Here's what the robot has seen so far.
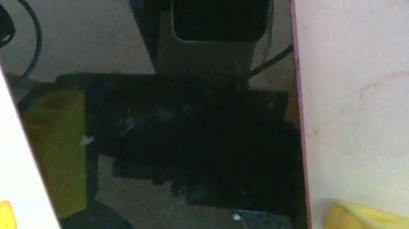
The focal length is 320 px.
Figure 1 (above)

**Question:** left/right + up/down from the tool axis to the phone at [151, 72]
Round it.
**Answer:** 1 centimeter to the left, then 4 centimeters up.

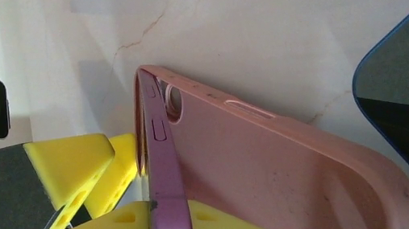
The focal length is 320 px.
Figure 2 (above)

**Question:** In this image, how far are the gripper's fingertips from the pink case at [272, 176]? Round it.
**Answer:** Roughly 4 centimeters.

